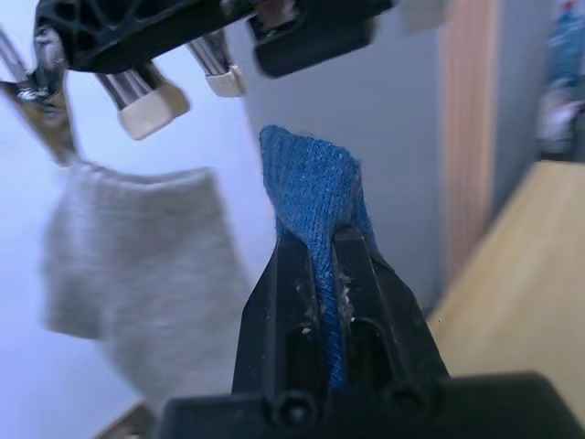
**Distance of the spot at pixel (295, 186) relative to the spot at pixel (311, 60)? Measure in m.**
0.037 meters

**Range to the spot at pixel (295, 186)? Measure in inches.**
The spot at pixel (295, 186) sits about 3.6 inches away.

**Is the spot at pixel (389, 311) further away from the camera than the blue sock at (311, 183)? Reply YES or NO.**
NO

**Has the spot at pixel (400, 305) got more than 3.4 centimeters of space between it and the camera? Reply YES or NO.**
YES

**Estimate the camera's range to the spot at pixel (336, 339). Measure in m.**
It's roughly 0.067 meters from the lens.

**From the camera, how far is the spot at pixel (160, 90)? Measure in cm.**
Roughly 12.1 centimeters.

